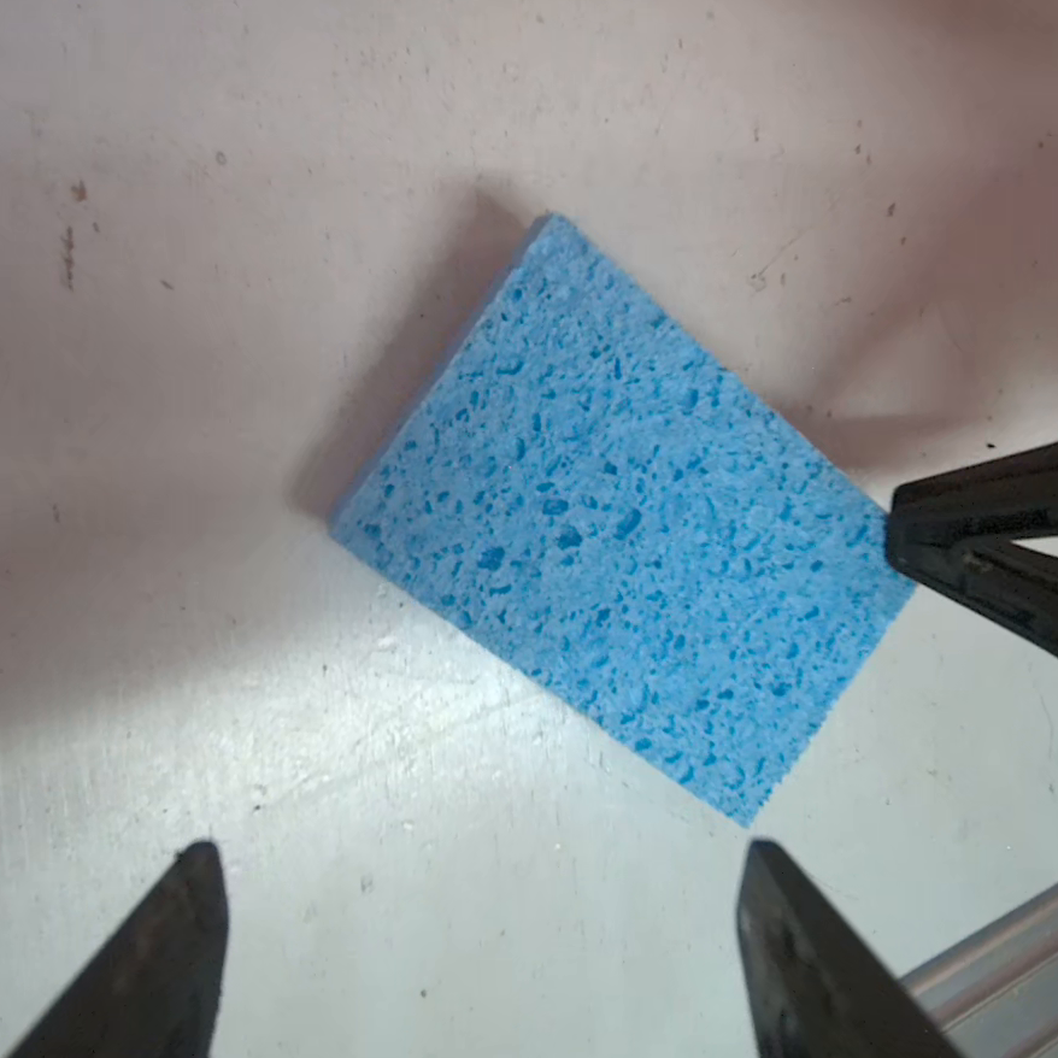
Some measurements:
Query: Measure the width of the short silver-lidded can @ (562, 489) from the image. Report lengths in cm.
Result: I can't spot any short silver-lidded can.
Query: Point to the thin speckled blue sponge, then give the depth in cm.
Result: (619, 515), 17.3 cm
